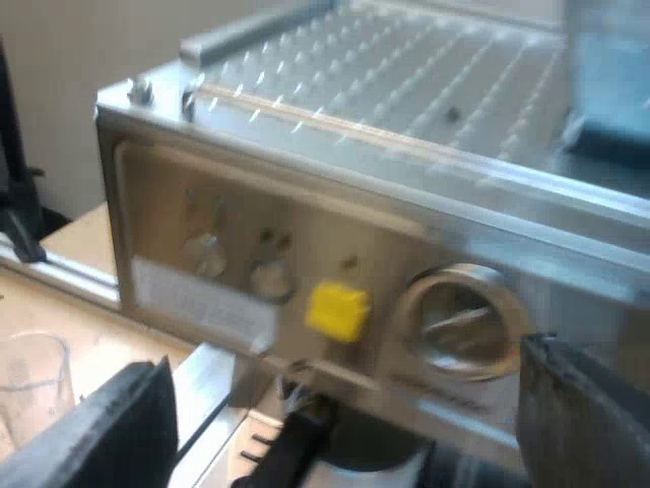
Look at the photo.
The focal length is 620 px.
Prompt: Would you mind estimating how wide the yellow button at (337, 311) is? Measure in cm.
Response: Roughly 2.4 cm.

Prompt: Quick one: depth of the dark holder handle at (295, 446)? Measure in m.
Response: 0.291 m.

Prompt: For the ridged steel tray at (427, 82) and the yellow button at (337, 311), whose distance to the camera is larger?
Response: The ridged steel tray, by depth.

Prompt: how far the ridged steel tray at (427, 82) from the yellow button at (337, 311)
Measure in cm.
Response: approx 13.5 cm

